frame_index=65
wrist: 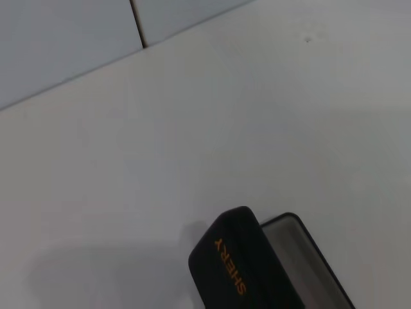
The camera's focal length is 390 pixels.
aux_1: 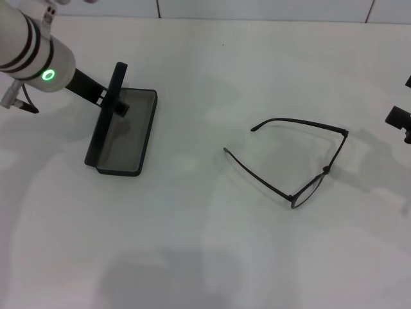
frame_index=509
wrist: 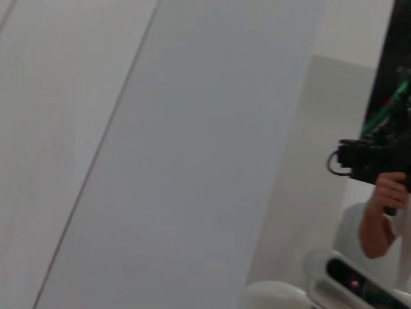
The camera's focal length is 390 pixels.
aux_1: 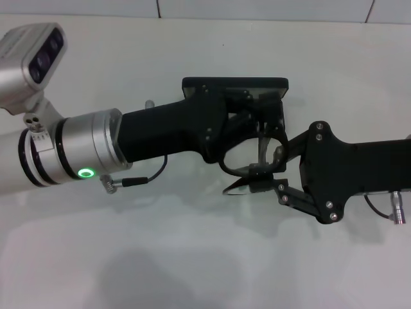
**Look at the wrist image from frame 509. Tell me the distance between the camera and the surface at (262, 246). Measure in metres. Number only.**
1.448

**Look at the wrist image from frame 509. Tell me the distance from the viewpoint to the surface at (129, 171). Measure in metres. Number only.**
0.861

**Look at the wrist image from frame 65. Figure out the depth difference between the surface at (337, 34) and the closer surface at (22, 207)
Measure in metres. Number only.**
0.060

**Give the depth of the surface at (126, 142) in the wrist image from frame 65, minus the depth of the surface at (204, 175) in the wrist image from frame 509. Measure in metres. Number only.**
-0.534

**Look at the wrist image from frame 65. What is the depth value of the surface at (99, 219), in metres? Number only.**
0.290

